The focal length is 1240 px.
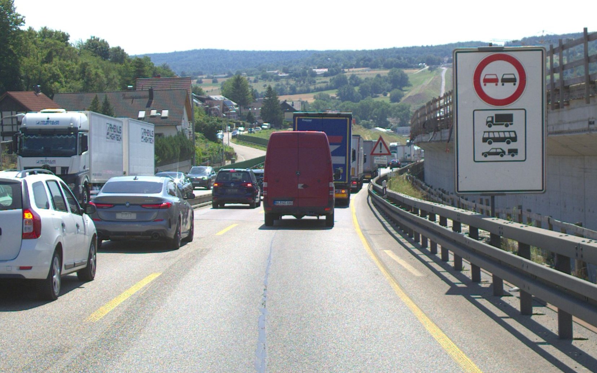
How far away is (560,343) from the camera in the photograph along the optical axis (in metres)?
11.5

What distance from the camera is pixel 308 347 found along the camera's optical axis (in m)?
11.0

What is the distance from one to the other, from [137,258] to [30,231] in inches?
346

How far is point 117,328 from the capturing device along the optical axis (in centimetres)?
1222

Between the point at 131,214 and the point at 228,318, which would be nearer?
the point at 228,318

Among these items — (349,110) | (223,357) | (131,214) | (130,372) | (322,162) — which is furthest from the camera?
(349,110)

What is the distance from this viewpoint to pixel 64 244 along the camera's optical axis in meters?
14.3

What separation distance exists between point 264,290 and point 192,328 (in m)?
3.89

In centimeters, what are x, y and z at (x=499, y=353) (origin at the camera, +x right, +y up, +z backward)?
(174, -144, -1072)

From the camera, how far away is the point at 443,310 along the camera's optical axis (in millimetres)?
14141

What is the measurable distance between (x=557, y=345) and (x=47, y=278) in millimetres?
5708

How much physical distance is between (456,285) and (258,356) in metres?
7.15

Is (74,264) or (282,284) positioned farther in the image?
(282,284)

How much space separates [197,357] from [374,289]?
21.4 ft

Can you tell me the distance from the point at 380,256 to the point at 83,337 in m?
11.9

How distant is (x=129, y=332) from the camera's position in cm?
1203

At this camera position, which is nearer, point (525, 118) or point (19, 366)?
point (19, 366)

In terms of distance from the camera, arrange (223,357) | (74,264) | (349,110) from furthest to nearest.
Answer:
(349,110) → (74,264) → (223,357)

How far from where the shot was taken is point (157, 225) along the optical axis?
2285cm

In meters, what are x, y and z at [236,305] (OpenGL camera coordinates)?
(-0.73, -1.38, -14.42)

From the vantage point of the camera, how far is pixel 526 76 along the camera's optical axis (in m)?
16.8

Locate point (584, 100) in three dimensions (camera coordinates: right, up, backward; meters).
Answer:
(6.89, 2.05, -29.85)

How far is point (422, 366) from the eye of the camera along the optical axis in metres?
9.99
